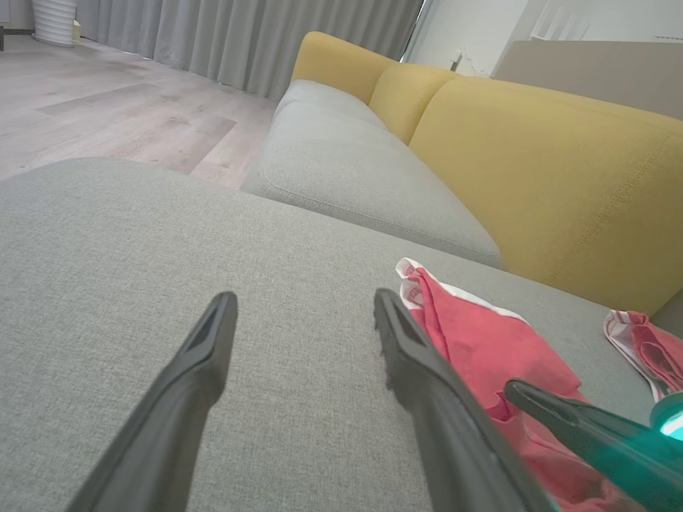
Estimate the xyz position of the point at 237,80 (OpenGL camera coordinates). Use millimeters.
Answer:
(-1023, 1740, -3402)

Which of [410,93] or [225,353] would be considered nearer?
[225,353]

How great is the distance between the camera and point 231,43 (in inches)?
127.65

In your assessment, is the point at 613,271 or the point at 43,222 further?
the point at 613,271

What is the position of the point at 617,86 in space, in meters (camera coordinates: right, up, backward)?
(0.804, 0.497, -1.087)

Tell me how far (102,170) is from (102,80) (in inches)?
89.77

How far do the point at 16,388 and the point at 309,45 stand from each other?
2931 mm

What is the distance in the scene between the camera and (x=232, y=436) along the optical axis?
17.9cm

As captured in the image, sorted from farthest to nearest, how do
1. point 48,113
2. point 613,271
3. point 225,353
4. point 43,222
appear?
point 48,113
point 613,271
point 43,222
point 225,353

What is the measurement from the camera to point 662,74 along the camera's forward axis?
0.954 meters

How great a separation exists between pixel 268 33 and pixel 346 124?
2697mm

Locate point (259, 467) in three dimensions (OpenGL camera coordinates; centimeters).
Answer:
(-4.3, -11.1, -17.2)

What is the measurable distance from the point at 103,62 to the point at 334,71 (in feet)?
5.684

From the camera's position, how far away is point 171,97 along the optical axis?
2261 millimetres

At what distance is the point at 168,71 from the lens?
298.6cm

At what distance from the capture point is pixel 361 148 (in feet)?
3.158

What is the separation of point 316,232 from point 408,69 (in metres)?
2.025

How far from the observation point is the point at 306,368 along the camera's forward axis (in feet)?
0.762

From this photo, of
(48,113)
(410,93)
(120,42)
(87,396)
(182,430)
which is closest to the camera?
(182,430)

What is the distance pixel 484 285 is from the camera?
0.449 meters

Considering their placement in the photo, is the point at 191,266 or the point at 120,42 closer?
the point at 191,266

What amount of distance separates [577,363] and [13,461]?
445 mm

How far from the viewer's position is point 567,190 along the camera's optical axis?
726 millimetres
